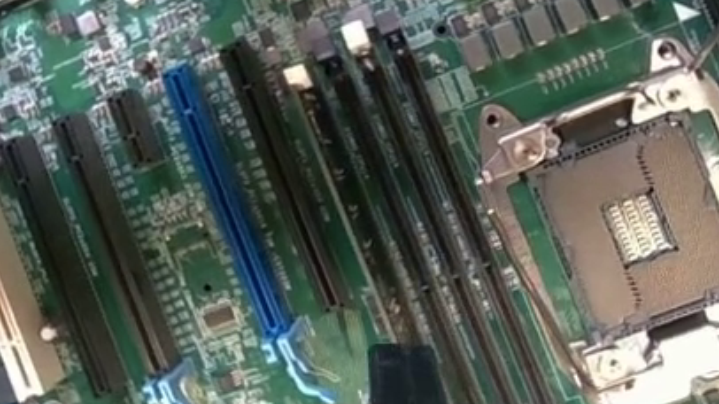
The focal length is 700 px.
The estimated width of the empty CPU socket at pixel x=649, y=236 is 4.9 centimeters.
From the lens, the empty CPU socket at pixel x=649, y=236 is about 21.6 centimeters away.
